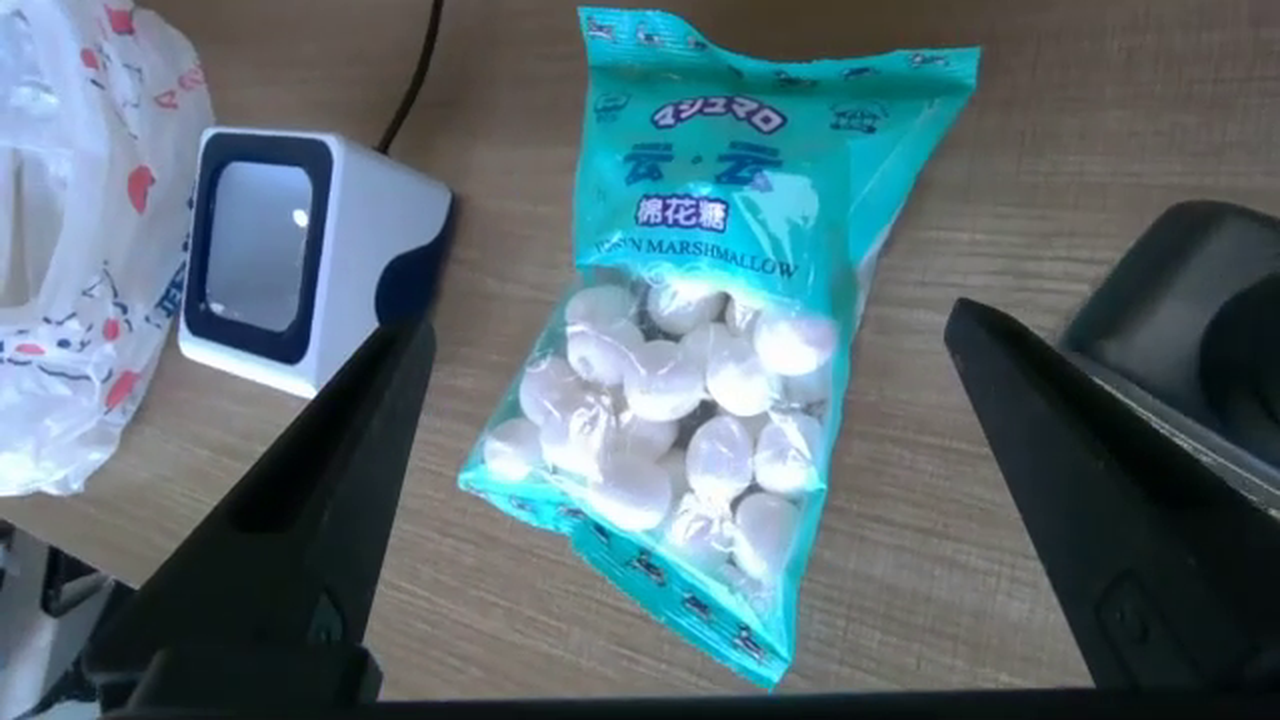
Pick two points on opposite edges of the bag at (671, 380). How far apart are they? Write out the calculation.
Physical span ≈ 17.4 cm
Opposite edges: (609, 577), (773, 62)
Span in the image = √((773 - 609)² + (577 - 62)²) = 540 px
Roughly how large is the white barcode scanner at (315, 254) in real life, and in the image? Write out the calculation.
Physical span ≈ 10.2 cm
Opposite edges: (296, 393), (333, 134)
Span in the image = √((333 - 296)² + (393 - 134)²) = 262 px
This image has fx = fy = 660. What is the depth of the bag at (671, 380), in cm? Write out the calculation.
Distance = focal length · physical span / span in the image = 660 · 17.4 / 540 = 21.3 cm
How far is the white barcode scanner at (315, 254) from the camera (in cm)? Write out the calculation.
Distance = focal length · physical span / span in the image = 660 · 10.2 / 262 = 25.7 cm
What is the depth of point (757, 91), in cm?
21.2
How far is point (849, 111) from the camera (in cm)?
19.5
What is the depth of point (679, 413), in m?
0.210
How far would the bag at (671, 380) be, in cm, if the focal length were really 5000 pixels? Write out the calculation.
Distance = focal length · physical span / span in the image = 5000 · 17.4 / 540 = 161.1 cm
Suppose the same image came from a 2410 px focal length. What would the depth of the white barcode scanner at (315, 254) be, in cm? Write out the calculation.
Distance = focal length · physical span / span in the image = 2410 · 10.2 / 262 = 93.8 cm
